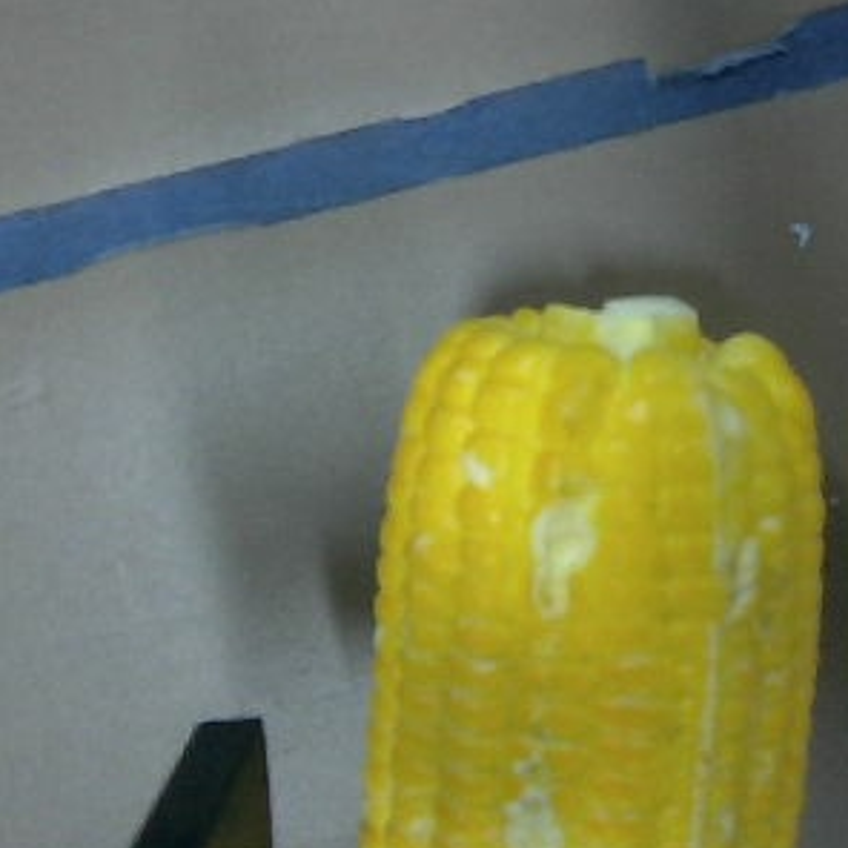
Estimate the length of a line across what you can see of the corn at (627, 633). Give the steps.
Physical span ≈ 4.8 cm
Edge pixels: (379, 618), (813, 645)
Apparent span = √((813 − 379)² + (645 − 618)²) = 435 px
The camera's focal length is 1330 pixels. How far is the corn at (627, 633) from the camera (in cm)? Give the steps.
Distance from the camera = focal length × physical span ÷ apparent span = 1330 × 4.8 ÷ 435 = 14.7 cm
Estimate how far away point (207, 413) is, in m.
0.18
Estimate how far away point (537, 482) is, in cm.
13.9
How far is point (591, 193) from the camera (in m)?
0.18
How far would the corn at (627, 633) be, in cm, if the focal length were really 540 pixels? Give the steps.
Distance from the camera = focal length × physical span ÷ apparent span = 540 × 4.8 ÷ 435 = 6.0 cm
